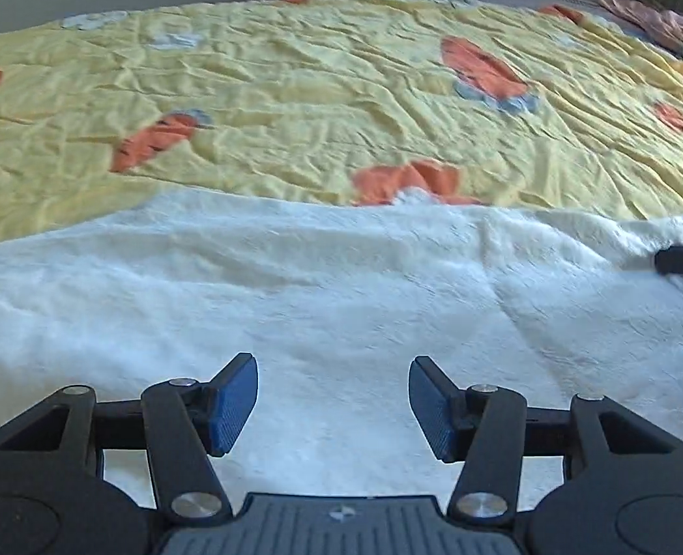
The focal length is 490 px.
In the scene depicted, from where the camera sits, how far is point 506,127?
400 millimetres

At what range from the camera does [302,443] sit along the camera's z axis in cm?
17.7

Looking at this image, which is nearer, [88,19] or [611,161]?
[611,161]

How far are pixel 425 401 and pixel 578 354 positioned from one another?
137 millimetres

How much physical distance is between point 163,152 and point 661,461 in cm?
34.8

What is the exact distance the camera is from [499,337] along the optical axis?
225 mm

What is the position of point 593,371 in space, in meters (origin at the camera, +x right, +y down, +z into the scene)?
(0.123, 0.048, 0.214)

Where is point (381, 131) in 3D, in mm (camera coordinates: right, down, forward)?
(32, -116, 375)

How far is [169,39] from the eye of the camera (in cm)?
50.3

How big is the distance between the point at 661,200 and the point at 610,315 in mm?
182

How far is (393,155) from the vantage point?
34.7 cm

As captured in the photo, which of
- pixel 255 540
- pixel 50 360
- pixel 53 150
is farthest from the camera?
pixel 53 150

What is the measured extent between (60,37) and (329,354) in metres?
0.599

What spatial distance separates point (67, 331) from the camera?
0.626 ft

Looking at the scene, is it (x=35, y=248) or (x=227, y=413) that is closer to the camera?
(x=227, y=413)

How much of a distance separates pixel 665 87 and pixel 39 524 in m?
0.770

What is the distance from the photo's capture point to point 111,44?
0.492 metres

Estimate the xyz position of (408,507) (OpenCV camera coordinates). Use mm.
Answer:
(9, 31, 60)

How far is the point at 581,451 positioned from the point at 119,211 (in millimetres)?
260

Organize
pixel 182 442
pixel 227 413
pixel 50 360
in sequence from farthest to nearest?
1. pixel 50 360
2. pixel 227 413
3. pixel 182 442

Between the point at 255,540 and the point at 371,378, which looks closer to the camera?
the point at 255,540

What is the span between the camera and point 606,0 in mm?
1162

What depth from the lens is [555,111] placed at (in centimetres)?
44.7
